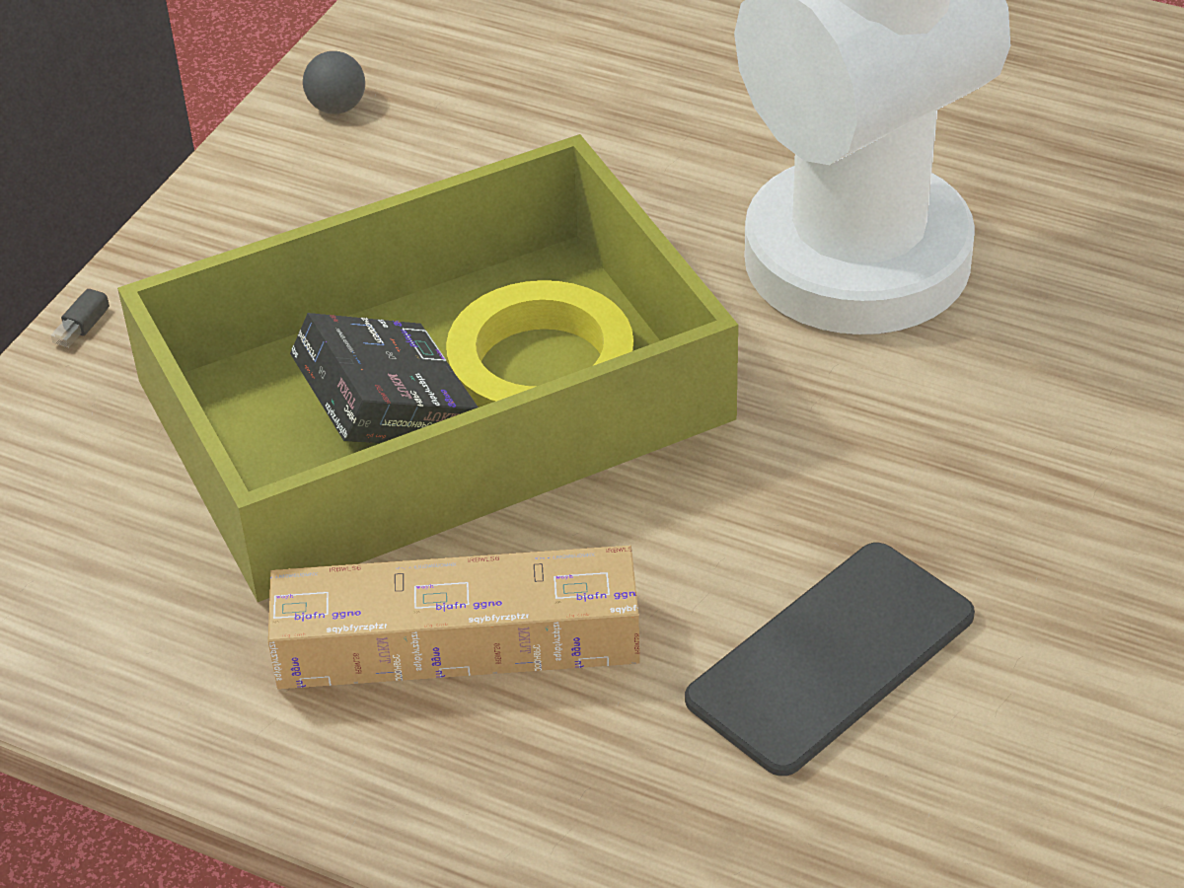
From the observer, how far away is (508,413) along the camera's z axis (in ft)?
4.172

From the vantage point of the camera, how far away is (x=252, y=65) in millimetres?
2866

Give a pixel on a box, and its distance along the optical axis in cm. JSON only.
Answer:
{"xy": [453, 617], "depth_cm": 121.0}

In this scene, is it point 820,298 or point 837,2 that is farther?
point 820,298

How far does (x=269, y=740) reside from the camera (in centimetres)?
120.8

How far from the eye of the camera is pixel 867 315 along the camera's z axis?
1.397 meters

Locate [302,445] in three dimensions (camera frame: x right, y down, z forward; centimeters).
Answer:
(-16.9, 0.1, 135.7)

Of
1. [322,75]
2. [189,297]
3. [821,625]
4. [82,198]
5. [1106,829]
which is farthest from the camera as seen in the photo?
[82,198]

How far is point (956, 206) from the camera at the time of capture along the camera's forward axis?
1.442m

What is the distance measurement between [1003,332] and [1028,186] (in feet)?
0.467

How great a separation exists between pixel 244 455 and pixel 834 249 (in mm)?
373

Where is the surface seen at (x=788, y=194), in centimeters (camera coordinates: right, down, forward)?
(12.3, -15.6, 145.5)

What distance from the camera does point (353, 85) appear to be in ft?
5.123

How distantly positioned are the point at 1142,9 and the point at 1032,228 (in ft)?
0.855

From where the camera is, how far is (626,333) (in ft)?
4.531

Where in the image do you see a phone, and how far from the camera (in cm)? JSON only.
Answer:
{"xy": [828, 658], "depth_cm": 122.4}

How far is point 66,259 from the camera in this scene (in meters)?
2.093

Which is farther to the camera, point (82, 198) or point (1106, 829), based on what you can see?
point (82, 198)

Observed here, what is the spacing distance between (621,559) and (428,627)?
10.9 cm
